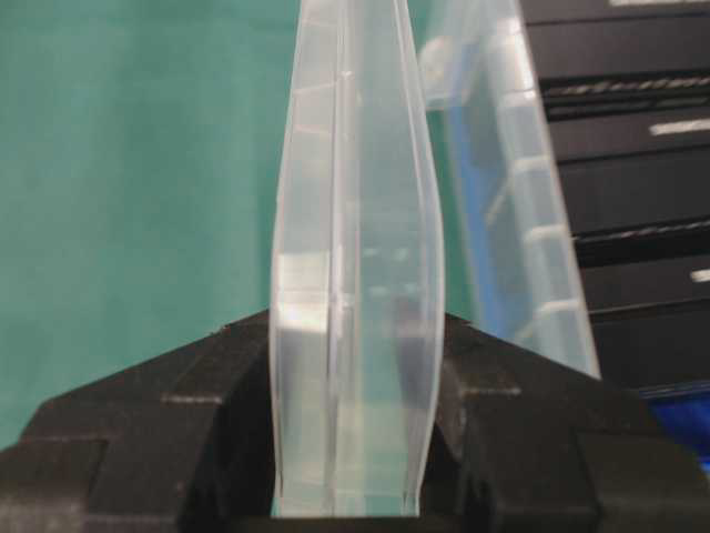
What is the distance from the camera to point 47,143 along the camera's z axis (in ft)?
1.553

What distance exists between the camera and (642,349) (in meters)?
0.287

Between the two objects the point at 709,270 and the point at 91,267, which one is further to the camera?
the point at 91,267

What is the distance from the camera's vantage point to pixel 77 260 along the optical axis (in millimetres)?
444

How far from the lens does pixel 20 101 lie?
1.584ft

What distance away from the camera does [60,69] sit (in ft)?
1.607

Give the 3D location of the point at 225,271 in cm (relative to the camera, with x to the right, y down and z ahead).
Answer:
(-7.5, -0.3, 43.3)

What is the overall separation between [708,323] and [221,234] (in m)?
0.274

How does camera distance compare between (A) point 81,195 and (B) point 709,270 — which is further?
(A) point 81,195

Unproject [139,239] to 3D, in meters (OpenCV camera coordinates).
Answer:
(-0.131, -0.023, 0.447)

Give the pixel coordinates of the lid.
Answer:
(355, 279)

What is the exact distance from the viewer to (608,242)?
32.6 cm

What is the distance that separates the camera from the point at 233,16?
0.494 m

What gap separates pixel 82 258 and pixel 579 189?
0.295 m

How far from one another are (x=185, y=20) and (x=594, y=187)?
31.3 cm

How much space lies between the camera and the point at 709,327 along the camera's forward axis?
291mm

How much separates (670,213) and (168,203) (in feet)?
0.956
